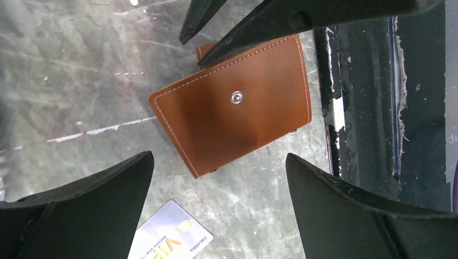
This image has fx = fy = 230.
- the brown leather card holder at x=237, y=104 forward offset from the fingertips along the gripper's axis: 0.033 m.
- sideways offset of the brown leather card holder from fingertips: 0.012 m to the right.
- side offset from the jaws to the grey-white credit card: 0.042 m to the left.
- measured depth of the grey-white credit card: 0.199 m.
